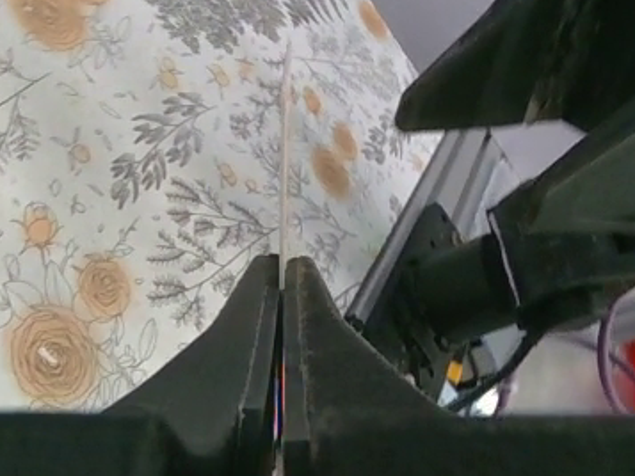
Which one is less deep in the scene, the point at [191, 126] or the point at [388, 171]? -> point at [191, 126]
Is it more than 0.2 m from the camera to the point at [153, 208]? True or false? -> true
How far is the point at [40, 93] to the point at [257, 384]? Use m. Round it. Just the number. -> 0.30
